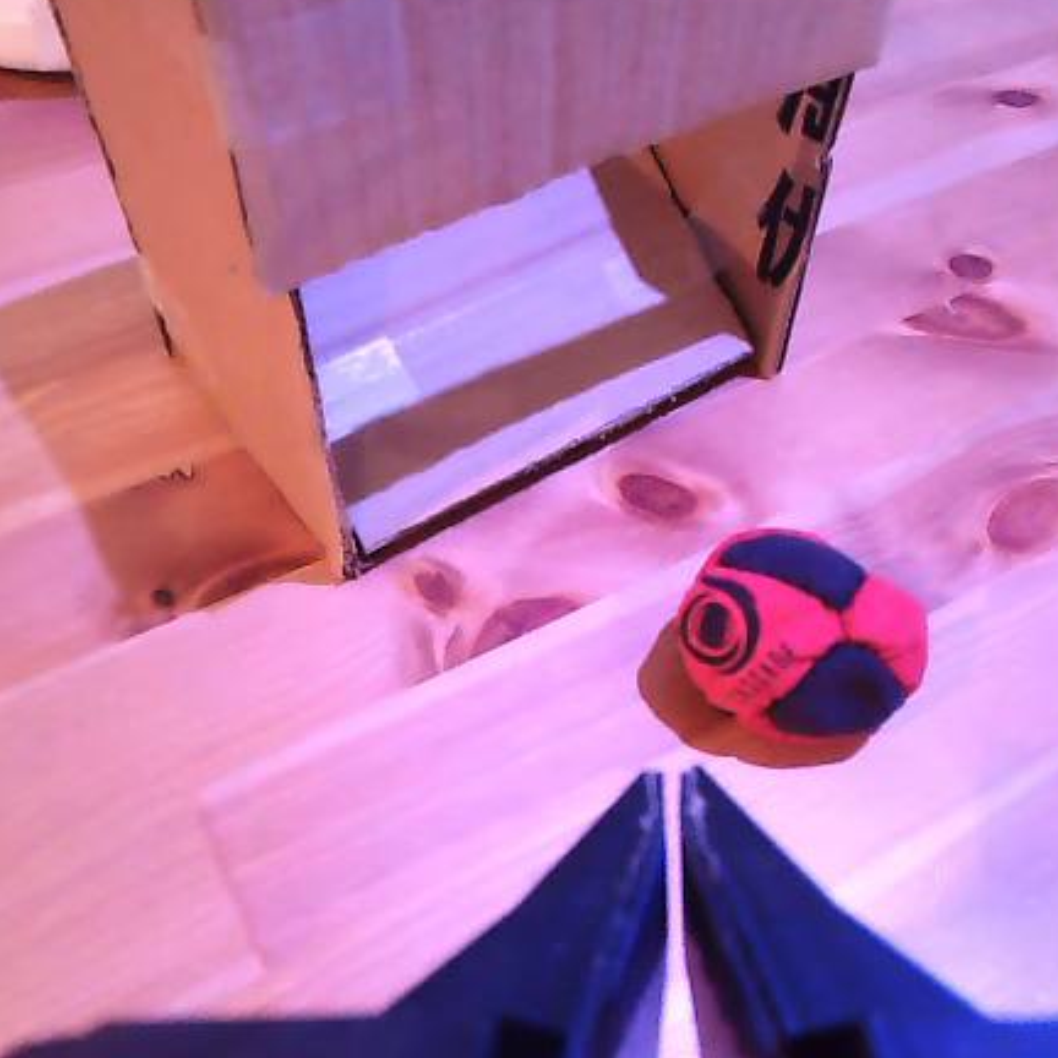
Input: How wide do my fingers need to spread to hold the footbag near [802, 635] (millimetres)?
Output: 55
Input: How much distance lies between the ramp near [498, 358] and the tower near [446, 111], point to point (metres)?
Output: 0.115
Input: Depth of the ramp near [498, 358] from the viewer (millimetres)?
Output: 310
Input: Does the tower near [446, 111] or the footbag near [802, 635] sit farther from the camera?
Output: footbag
